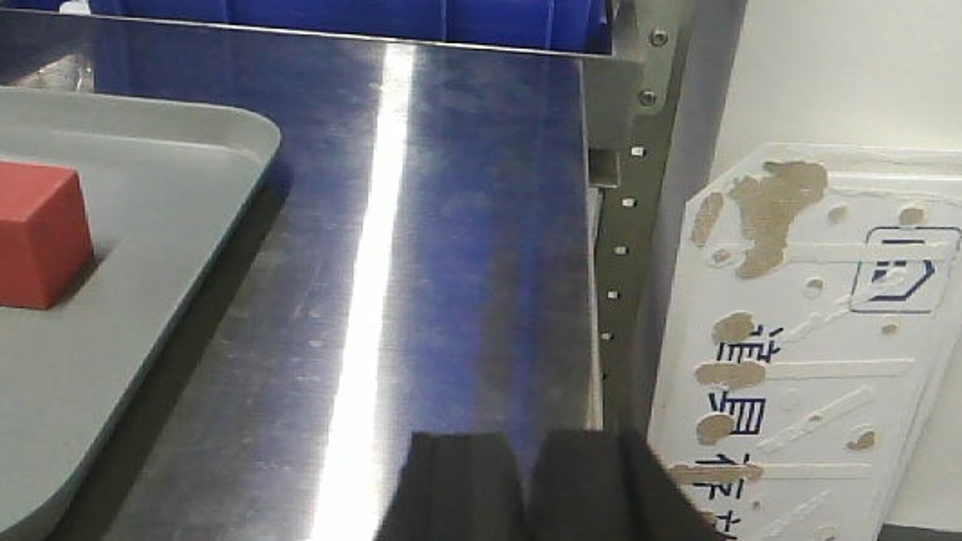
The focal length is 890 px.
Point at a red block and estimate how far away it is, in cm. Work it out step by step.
Pixel: (11, 231)
Opposite edges: (20, 163), (20, 307)
Size in the image = 307 - 163 = 144 px
Physical size ≈ 4.7 cm
Distance = focal length * physical size / size in the image = 890 * 4.7 / 144 = 29.0 cm
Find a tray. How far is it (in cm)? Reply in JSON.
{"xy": [221, 146], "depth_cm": 39.2}
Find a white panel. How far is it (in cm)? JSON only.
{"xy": [832, 356], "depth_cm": 92.4}
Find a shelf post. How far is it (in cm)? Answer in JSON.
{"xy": [661, 85], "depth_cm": 69.9}
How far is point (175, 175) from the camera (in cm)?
37.2
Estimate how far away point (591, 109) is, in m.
0.569
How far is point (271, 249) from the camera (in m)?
0.345
